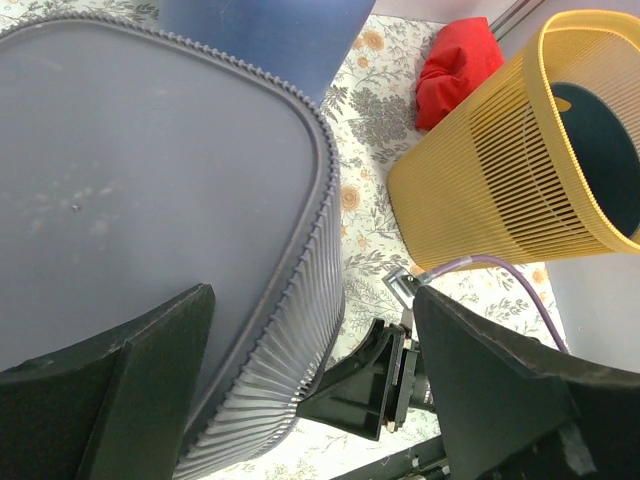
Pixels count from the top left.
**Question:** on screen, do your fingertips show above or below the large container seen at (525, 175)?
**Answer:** In the frame, the fingertips are below the large container seen at (525, 175).

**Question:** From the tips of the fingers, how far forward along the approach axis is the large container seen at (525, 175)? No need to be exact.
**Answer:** 22 centimeters ahead.

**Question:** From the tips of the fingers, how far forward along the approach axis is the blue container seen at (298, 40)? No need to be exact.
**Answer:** 29 centimeters ahead.

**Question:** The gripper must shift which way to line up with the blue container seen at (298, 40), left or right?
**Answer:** Left, as far as I can tell.

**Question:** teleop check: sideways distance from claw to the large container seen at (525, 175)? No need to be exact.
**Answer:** It comes to 20 centimeters to the right.

